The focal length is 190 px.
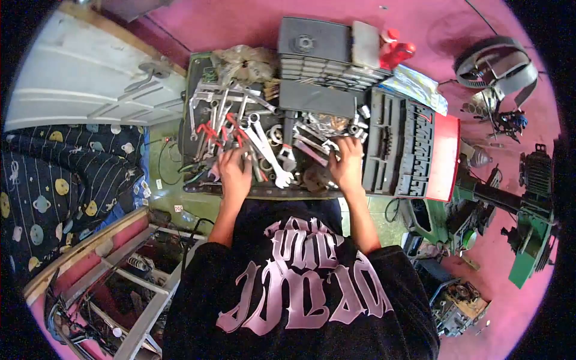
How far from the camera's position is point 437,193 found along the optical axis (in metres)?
0.589

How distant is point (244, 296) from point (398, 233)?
1680 mm

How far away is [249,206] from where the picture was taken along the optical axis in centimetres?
54.4

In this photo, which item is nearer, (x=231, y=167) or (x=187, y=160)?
(x=231, y=167)

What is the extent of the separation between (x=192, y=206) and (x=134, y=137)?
0.786 m

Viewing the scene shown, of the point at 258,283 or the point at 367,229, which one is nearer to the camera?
the point at 258,283

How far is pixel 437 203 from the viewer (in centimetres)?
89.2

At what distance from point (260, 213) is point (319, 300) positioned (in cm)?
33.1

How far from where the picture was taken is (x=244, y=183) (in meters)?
0.445

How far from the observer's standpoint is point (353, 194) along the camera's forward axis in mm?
406

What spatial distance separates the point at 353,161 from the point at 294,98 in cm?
25.2

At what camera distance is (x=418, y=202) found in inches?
46.48

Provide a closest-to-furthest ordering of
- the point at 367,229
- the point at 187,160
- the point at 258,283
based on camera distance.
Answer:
the point at 258,283
the point at 367,229
the point at 187,160

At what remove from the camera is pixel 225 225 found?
1.369 ft

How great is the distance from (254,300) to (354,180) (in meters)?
0.323

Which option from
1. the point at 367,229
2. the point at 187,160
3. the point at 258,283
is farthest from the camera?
the point at 187,160

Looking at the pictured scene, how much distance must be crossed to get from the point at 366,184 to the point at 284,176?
0.289 metres

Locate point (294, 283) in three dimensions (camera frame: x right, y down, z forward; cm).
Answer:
(1.8, 16.2, 25.9)

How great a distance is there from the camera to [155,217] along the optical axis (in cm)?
132.8

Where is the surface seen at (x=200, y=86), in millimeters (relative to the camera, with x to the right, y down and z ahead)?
(-283, -324, 530)

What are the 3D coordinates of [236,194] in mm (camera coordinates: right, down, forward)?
(-110, 32, 429)

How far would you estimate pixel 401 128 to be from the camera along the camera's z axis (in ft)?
1.847
